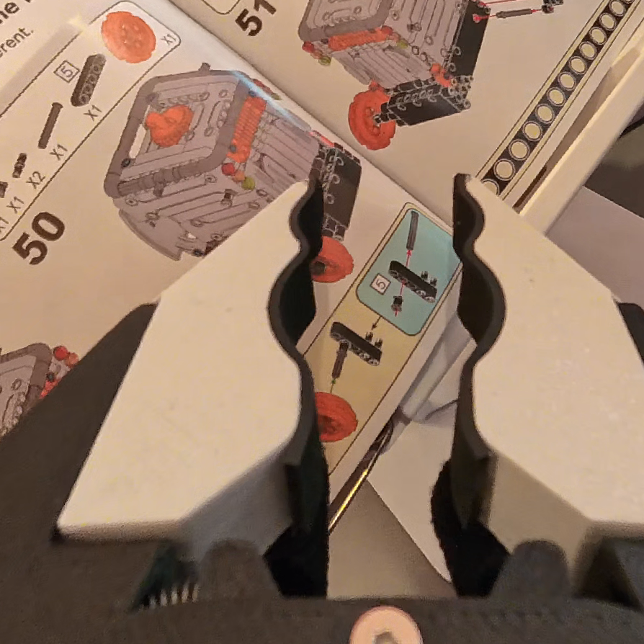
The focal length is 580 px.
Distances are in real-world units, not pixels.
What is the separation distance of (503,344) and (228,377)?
39 millimetres

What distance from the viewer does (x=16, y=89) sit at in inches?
5.69

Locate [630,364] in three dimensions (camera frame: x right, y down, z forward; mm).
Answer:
(44, 6, 79)

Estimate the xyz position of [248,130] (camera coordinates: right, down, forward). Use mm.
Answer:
(-19, -52, 152)

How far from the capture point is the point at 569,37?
0.571ft

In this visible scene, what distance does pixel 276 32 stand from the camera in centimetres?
16.2

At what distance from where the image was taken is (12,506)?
0.237 feet

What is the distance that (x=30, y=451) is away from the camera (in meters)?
0.078

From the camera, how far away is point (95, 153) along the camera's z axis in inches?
5.68

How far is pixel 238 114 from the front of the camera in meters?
0.152

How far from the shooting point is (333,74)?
164 mm

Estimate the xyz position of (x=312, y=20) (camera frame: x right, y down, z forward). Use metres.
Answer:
(-0.002, -0.091, 0.164)

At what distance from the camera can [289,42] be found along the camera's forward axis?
16.3cm
